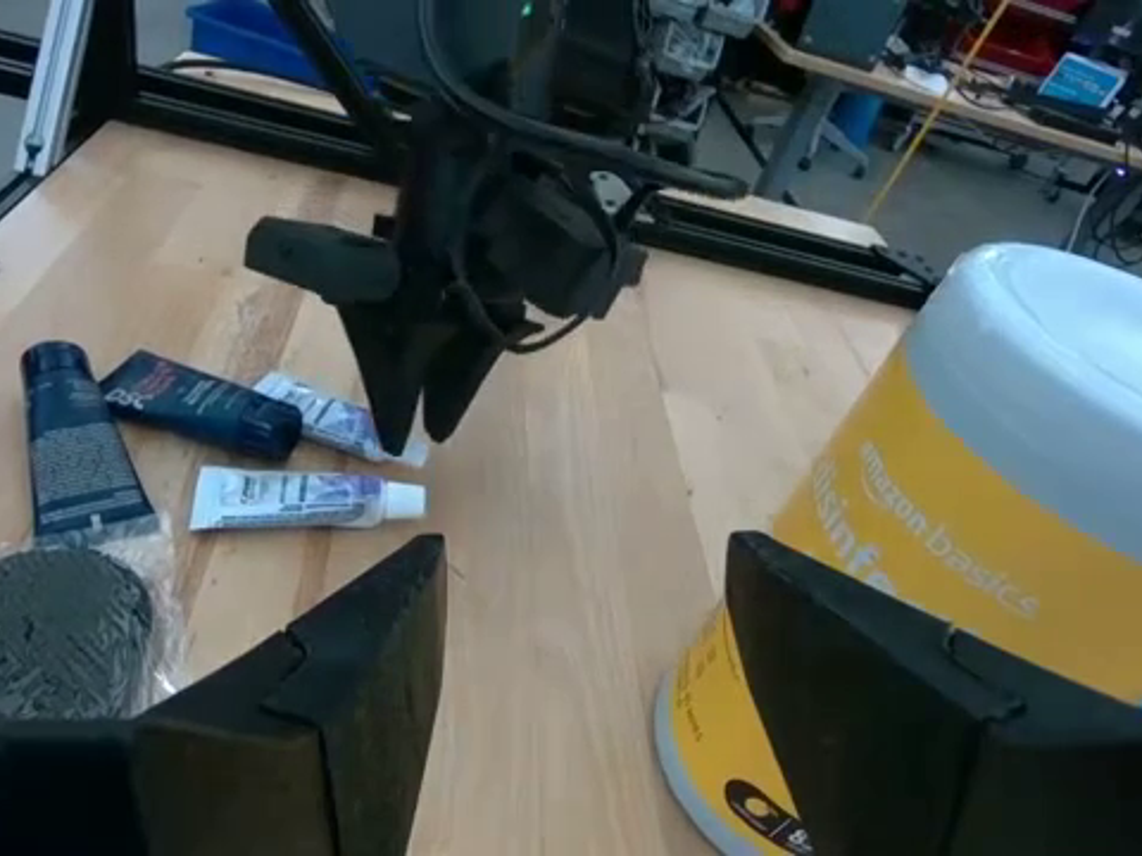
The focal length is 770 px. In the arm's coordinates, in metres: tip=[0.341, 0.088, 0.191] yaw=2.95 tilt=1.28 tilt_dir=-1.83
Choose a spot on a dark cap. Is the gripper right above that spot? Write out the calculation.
Dark cap: at (55, 355)
Where the gripper would land: below the image
Gap right in the image: about -0.191 m
Gap up in the image: about 0.223 m
Image right, in the arm's axes = (cos(yaw), sin(yaw)) = (cos(2.95), sin(2.95)) = (-0.982, 0.190)
Image up, in the arm's axes = (-sin(yaw), cos(yaw)) = (-0.190, -0.982)
Move = gap right * image right + gap up * image up = -0.191 * (-0.982, 0.190) + 0.223 * (-0.190, -0.982) = (0.145, -0.255) m
Target = tip + move = (0.341, 0.088) + (0.145, -0.255) = (0.486, -0.167) m
Distance to move = sqrt(0.145^2 + (-0.255)^2) = 0.293 m
Lined up (within 0.02 m)? 0.293 >= 0.02, so no
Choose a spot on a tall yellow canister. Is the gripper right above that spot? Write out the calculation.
Tall yellow canister: at (1033, 491)
Where the gripper would land: below the image
Gap right in the image: about 0.110 m
Gap up in the image: about 0.051 m
Image right, in the arm's axes = (cos(yaw), sin(yaw)) = (cos(2.95), sin(2.95)) = (-0.982, 0.190)
Image up, in the arm's axes = (-sin(yaw), cos(yaw)) = (-0.190, -0.982)
Move = gap right * image right + gap up * image up = 0.110 * (-0.982, 0.190) + 0.051 * (-0.190, -0.982) = (-0.118, -0.029) m
Target = tip + move = (0.341, 0.088) + (-0.118, -0.029) = (0.223, 0.059) m
Distance to move = sqrt((-0.118)^2 + (-0.029)^2) = 0.122 m
Lined up (within 0.02 m)? 0.122 >= 0.02, so no
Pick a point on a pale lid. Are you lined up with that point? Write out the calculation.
Pale lid: at (403, 495)
Where the gripper would land: below the image
Gap right in the image: about -0.025 m
Gap up in the image: about 0.187 m
Image right, in the arm's axes = (cos(yaw), sin(yaw)) = (cos(2.95), sin(2.95)) = (-0.982, 0.190)
Image up, in the arm's axes = (-sin(yaw), cos(yaw)) = (-0.190, -0.982)
Move = gap right * image right + gap up * image up = -0.025 * (-0.982, 0.190) + 0.187 * (-0.190, -0.982) = (-0.011, -0.188) m
Target = tip + move = (0.341, 0.088) + (-0.011, -0.188) = (0.330, -0.100) m
Distance to move = sqrt((-0.011)^2 + (-0.188)^2) = 0.188 m
Lined up (within 0.02 m)? 0.188 >= 0.02, so no
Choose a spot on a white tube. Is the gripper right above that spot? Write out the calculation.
White tube: at (246, 500)
Where the gripper would land: below the image
Gap right in the image: about -0.092 m
Gap up in the image: about 0.173 m
Image right, in the arm's axes = (cos(yaw), sin(yaw)) = (cos(2.95), sin(2.95)) = (-0.982, 0.190)
Image up, in the arm's axes = (-sin(yaw), cos(yaw)) = (-0.190, -0.982)
Move = gap right * image right + gap up * image up = -0.092 * (-0.982, 0.190) + 0.173 * (-0.190, -0.982) = (0.057, -0.187) m
Target = tip + move = (0.341, 0.088) + (0.057, -0.187) = (0.398, -0.099) m
Distance to move = sqrt(0.057^2 + (-0.187)^2) = 0.195 m
Lined up (within 0.02 m)? 0.195 >= 0.02, so no
